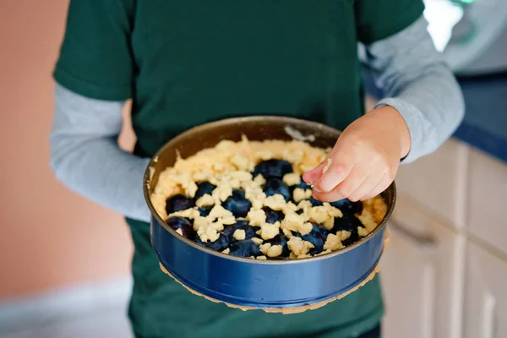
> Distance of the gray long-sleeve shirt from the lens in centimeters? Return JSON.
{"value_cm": 83.6}
